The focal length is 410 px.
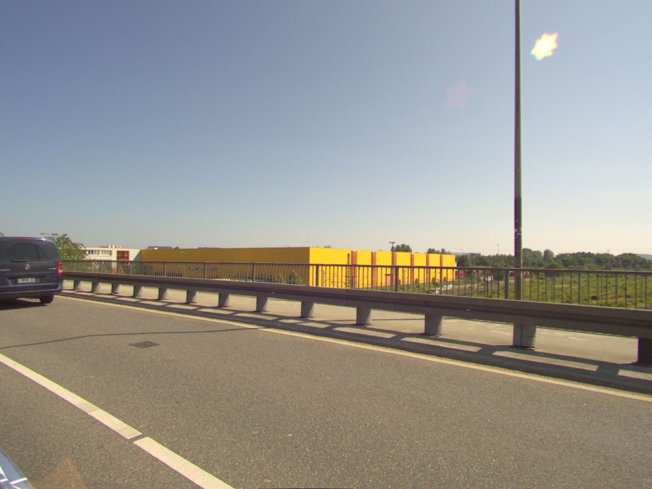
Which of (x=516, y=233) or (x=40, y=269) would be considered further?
(x=40, y=269)

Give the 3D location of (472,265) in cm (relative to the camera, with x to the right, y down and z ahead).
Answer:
(311, 42, 877)

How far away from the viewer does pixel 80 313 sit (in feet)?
31.5

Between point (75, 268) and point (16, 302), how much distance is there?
4.76 feet

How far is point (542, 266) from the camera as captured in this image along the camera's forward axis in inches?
314

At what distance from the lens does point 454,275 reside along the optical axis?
9044mm

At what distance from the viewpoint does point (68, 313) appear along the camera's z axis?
936 centimetres

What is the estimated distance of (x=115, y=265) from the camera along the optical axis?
17870 mm

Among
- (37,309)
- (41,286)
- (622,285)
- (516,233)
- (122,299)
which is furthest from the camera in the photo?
(122,299)

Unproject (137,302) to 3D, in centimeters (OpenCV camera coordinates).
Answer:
(-513, 155, 1082)

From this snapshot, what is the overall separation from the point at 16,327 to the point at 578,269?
10592mm

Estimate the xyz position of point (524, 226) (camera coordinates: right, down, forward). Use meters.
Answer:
(4.11, -0.36, 8.62)

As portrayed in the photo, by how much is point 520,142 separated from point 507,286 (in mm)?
2912

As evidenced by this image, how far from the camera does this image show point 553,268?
25.7 feet

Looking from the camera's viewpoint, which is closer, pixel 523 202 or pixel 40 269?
pixel 523 202

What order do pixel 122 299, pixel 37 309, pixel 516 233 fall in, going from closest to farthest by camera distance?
pixel 516 233 → pixel 37 309 → pixel 122 299

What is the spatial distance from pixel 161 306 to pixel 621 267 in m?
9.73

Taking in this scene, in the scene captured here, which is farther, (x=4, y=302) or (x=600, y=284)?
(x=4, y=302)

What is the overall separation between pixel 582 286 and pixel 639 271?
0.86 meters

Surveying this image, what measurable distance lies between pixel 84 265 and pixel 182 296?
117 inches

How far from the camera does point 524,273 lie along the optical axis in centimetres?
823

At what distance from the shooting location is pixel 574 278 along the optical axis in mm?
7644

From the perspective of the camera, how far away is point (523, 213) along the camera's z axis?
28.0ft
